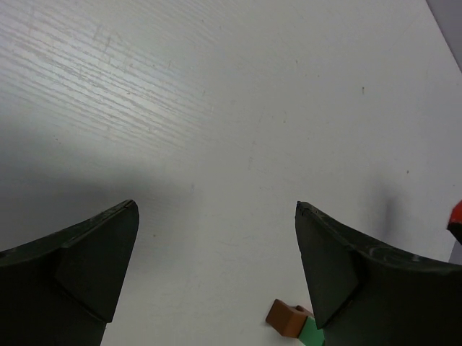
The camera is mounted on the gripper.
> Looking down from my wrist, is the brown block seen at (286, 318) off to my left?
no
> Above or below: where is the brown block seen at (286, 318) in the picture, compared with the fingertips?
below
